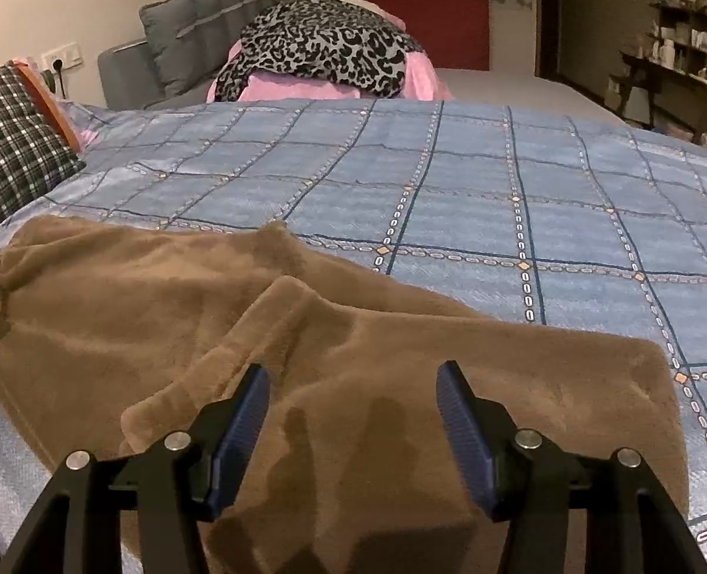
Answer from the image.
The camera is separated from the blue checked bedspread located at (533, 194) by 40 cm.
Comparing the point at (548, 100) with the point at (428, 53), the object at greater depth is the point at (428, 53).
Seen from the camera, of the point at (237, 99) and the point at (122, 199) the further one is the point at (237, 99).
